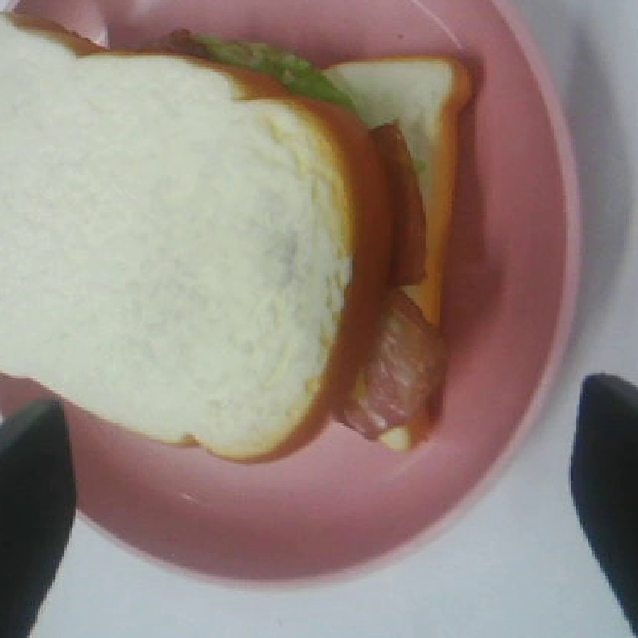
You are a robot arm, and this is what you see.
the sandwich located at 163,233 forward distance from tips along the approach axis = 8.4 cm
the sandwich located at 163,233 horizontal side vs hand = left
the sandwich located at 163,233 up/down offset (gripper frame) = 0.5 cm up
